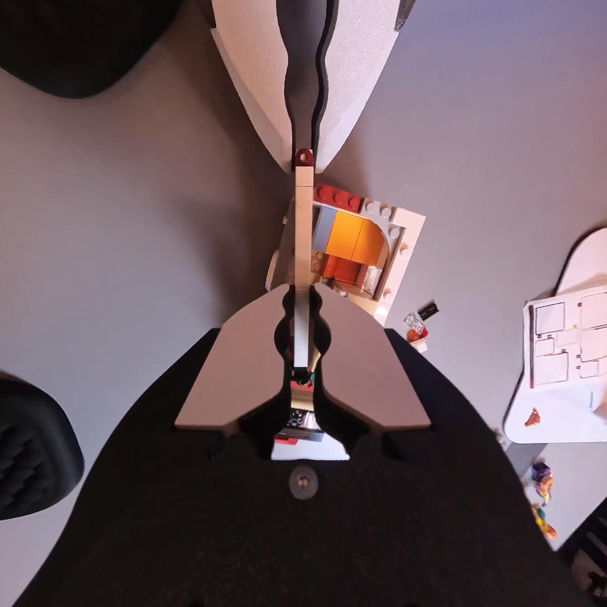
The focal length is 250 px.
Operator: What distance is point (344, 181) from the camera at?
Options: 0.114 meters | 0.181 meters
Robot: 0.181 meters
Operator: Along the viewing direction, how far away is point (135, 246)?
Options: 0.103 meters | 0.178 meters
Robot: 0.178 meters
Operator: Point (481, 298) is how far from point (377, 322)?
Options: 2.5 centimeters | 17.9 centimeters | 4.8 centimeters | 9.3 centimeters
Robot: 17.9 centimeters
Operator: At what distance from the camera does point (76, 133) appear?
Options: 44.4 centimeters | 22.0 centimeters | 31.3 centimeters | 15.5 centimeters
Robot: 15.5 centimeters
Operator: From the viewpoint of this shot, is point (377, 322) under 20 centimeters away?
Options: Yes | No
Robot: Yes
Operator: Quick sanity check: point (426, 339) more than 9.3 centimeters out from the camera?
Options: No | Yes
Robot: Yes
